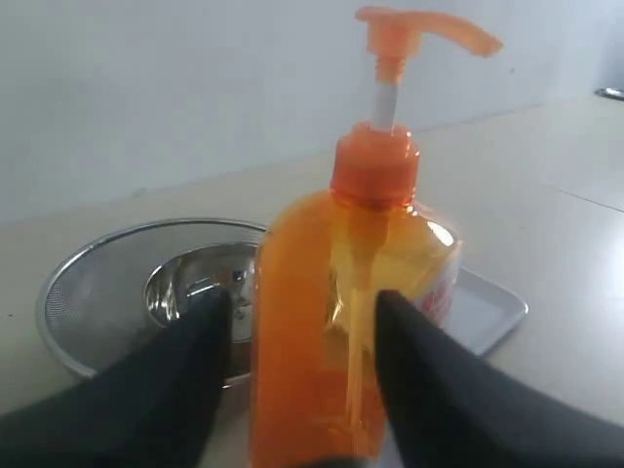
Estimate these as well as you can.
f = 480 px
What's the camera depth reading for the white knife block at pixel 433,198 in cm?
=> can't see any white knife block
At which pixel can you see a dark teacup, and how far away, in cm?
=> not in frame
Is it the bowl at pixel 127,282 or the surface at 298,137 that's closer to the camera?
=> bowl at pixel 127,282
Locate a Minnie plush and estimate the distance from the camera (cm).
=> can't see any Minnie plush
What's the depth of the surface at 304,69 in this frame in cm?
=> 78.0
